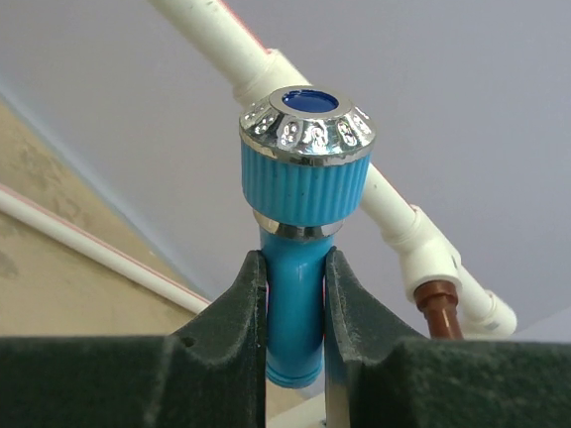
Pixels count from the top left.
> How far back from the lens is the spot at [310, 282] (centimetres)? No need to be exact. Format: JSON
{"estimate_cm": 13}
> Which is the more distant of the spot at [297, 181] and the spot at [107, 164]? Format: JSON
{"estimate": "spot at [107, 164]"}
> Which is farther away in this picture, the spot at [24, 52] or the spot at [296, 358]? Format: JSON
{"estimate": "spot at [24, 52]"}
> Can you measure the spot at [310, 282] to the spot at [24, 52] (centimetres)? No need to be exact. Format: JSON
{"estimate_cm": 64}
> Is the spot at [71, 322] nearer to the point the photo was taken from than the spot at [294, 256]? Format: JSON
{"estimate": false}
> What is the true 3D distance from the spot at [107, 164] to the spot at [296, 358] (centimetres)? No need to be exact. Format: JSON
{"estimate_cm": 59}
